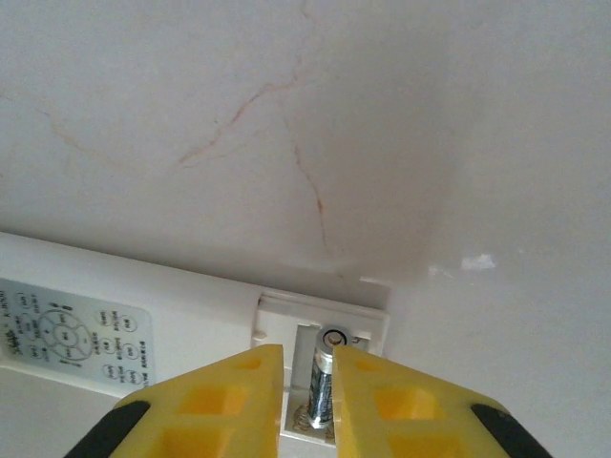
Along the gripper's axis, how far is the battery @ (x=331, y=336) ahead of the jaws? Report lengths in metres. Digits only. 0.013
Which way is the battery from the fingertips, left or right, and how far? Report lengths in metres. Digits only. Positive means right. 0.006
